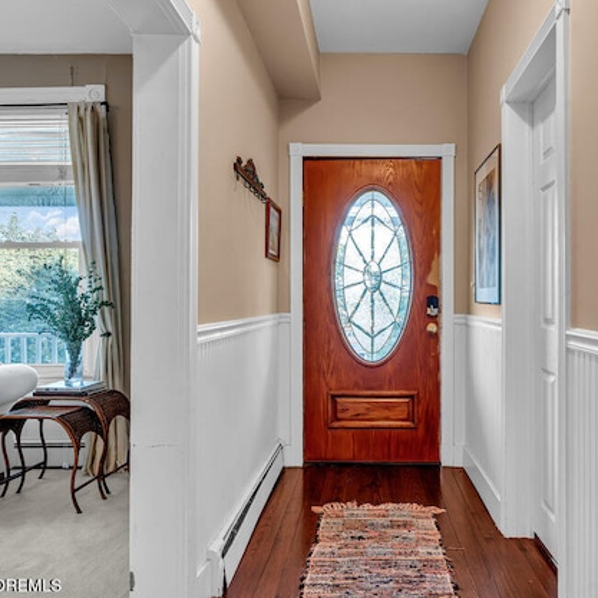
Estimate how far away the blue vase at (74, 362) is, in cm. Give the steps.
Opposite edges: (73, 342), (73, 387)
Actual span ~ 23.4 cm
Apparent span = 387 - 342 = 45 px
Focal length ~ 570 px
Distance from the camera = focal length * actual span / apparent span = 570 * 23.4 / 45 = 296.4 cm
